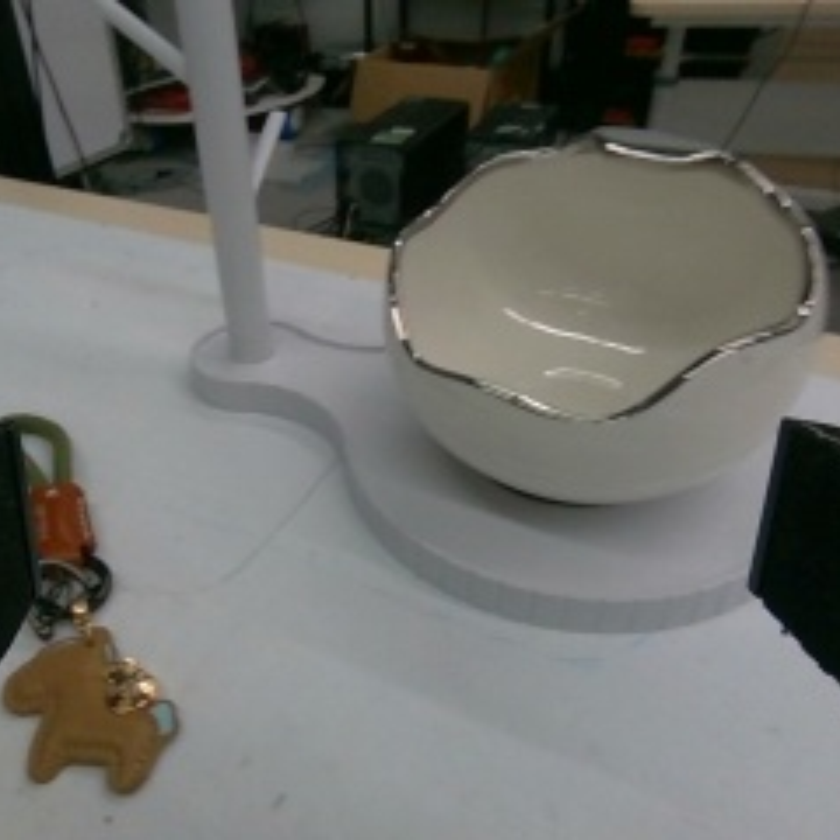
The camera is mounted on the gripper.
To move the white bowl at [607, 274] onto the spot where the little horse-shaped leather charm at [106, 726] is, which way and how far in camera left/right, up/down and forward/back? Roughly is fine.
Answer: 17 cm left / 14 cm down / 7 cm back.
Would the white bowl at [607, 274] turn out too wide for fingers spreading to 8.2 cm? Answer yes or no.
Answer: Yes.
